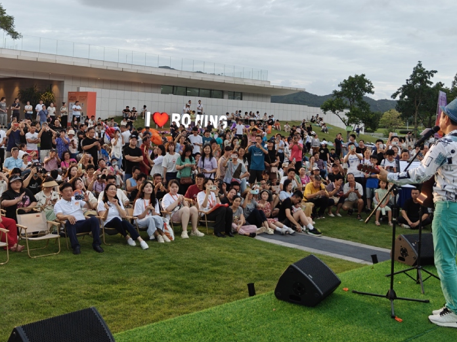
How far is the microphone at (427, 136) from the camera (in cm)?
433.6
